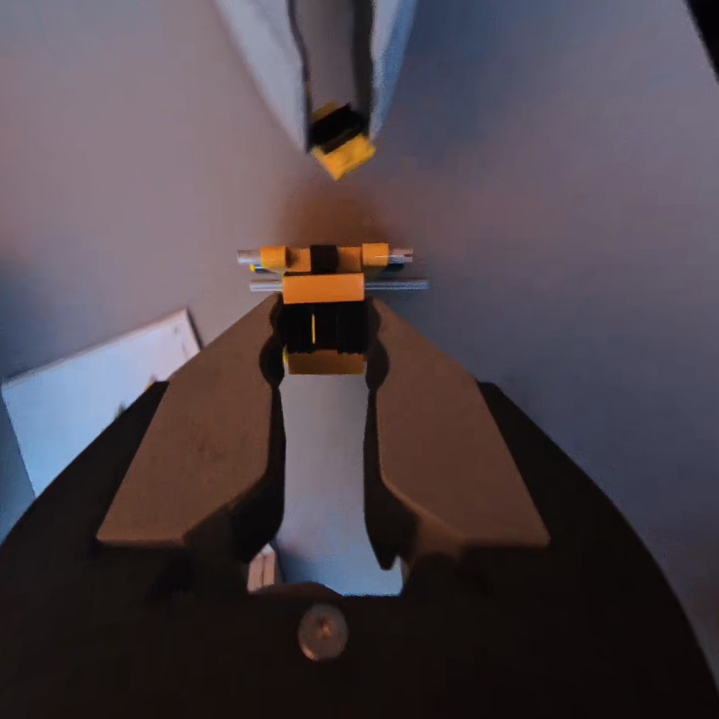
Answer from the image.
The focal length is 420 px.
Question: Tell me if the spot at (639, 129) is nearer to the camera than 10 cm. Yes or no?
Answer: No

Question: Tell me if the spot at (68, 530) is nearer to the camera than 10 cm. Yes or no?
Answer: Yes

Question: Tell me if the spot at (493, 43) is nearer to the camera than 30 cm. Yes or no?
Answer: Yes

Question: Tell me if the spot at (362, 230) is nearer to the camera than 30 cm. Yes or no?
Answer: Yes

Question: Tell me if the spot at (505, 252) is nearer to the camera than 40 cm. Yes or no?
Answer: Yes

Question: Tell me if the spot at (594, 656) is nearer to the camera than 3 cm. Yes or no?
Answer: No

